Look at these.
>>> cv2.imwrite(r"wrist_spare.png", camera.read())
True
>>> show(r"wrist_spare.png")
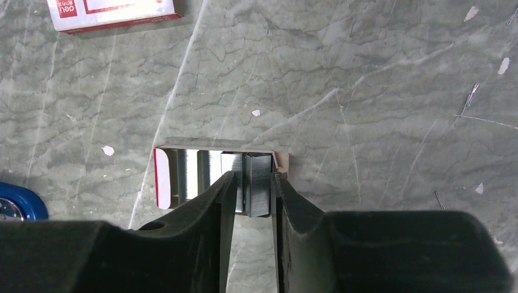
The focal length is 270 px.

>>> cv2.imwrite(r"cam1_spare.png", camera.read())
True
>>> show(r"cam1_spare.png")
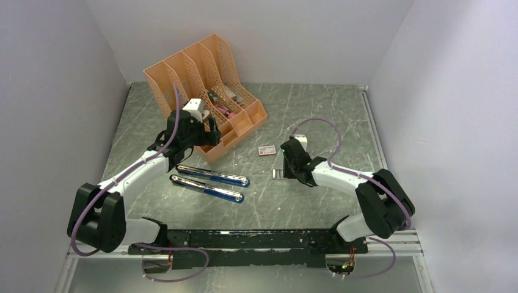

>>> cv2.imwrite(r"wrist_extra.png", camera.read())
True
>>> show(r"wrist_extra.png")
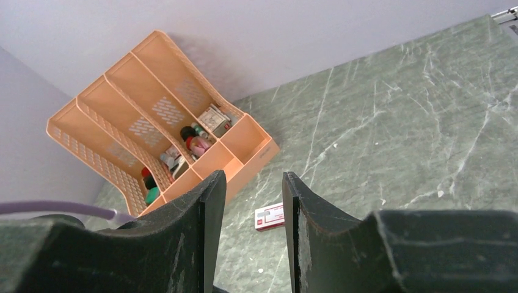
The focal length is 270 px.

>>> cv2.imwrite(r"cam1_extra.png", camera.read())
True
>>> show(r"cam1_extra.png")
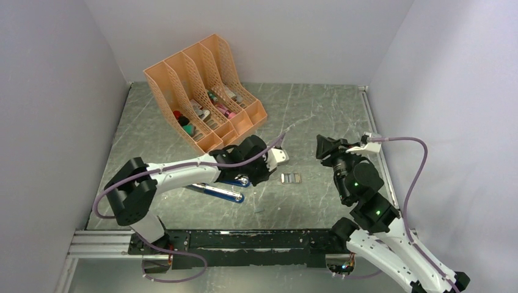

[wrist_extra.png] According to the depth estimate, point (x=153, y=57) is 652 millimetres from the camera.
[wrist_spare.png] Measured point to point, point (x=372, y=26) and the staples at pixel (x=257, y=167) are 97 millimetres apart.
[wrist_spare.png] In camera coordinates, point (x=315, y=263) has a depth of 47 millimetres.
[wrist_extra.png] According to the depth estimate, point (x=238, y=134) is 572 millimetres from the camera.
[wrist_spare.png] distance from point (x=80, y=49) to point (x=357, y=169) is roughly 176 millimetres
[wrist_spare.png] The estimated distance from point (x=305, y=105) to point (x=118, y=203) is 138 millimetres.
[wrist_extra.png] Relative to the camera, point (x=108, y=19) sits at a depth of 640 millimetres.
